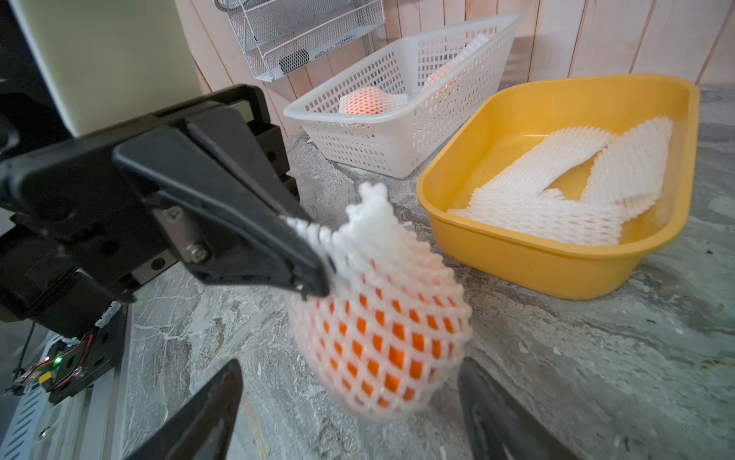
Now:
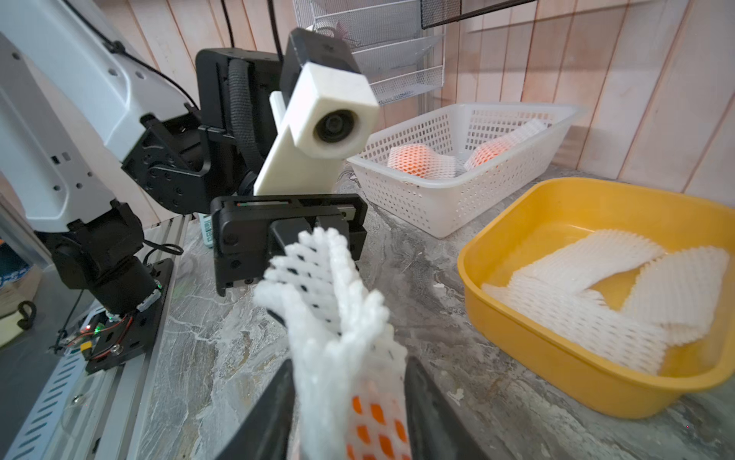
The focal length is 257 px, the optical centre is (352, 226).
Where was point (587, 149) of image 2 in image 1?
[535, 59]
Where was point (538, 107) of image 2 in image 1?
[482, 23]
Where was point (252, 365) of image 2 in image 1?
[229, 348]
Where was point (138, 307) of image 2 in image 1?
[97, 324]
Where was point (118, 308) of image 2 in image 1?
[74, 330]
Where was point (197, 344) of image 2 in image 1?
[168, 344]
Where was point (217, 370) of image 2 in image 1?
[193, 363]
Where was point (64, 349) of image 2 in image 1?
[23, 388]
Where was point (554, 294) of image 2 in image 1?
[516, 200]
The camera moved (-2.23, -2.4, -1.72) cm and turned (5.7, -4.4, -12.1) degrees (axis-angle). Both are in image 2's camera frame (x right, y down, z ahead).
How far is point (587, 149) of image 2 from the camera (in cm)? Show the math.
Same point in image 1: (535, 59)
Lens distortion: small, but non-square pixels can throw off triangulation
Estimated depth ≈ 48.3 cm
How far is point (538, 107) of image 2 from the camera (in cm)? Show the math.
Same point in image 1: (482, 23)
Lens distortion: small, but non-square pixels can throw off triangulation
Estimated depth ≈ 46.7 cm
